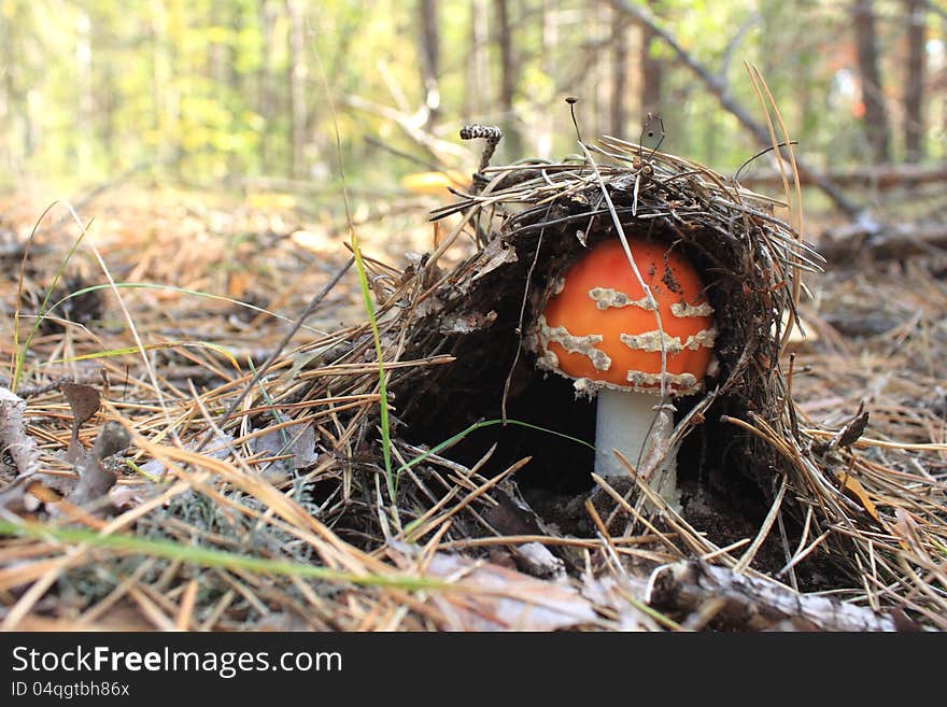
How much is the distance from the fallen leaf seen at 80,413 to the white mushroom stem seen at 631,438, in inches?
7.6
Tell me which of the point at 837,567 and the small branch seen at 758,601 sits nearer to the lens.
small branch seen at 758,601
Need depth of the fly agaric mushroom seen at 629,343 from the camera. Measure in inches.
14.1
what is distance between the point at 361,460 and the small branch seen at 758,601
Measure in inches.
5.2
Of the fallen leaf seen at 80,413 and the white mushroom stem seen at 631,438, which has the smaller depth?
fallen leaf
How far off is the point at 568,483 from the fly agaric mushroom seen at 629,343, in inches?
3.6
